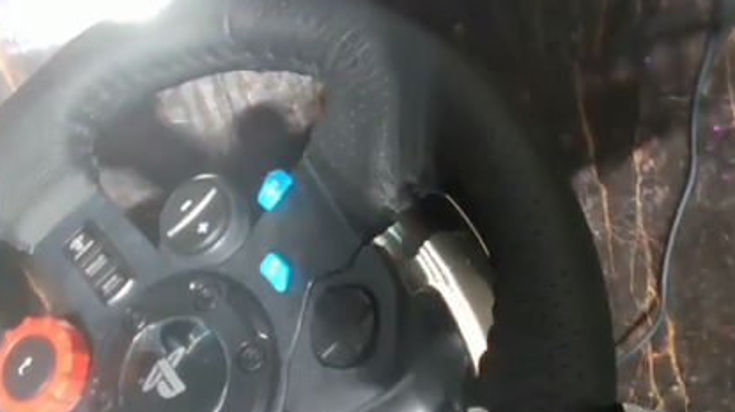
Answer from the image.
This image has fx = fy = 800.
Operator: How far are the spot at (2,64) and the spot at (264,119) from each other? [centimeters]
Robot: 11.9 centimeters.
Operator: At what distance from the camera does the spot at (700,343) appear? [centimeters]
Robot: 47.5 centimeters.
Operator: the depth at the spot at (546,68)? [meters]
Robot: 0.409 meters.
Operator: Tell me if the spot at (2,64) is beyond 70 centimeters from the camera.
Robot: No.
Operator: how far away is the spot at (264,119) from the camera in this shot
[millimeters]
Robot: 402 millimeters.
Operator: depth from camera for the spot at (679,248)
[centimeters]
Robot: 45.1 centimeters.
